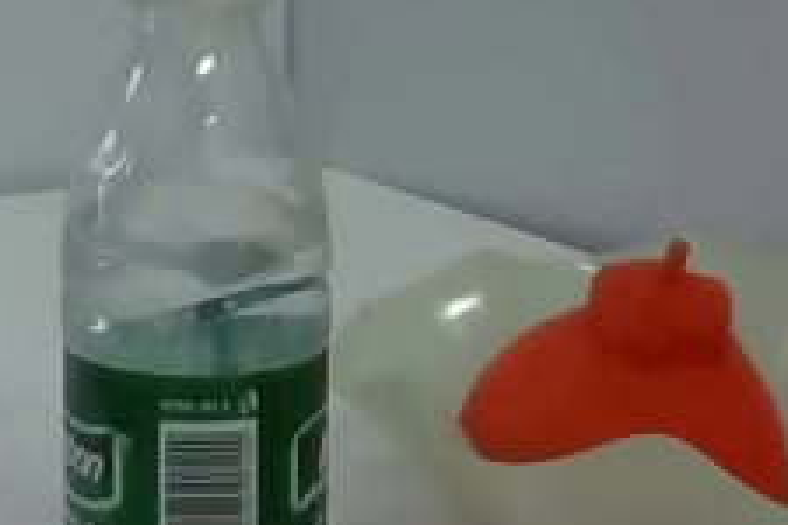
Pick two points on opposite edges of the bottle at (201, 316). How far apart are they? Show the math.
Real span ≈ 5.9 cm
Opposite edges: (64, 316), (330, 316)
Span in the image = 330 − 64 = 266 px
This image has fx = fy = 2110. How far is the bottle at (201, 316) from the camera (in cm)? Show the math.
Depth = focal length × real span ÷ span in the image = 2110 × 5.9 ÷ 266 = 46.8 cm
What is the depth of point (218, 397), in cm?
45.6
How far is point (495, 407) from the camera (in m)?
0.55
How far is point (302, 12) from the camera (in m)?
1.06
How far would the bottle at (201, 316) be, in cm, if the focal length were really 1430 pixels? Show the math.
Depth = focal length × real span ÷ span in the image = 1430 × 5.9 ÷ 266 = 31.7 cm
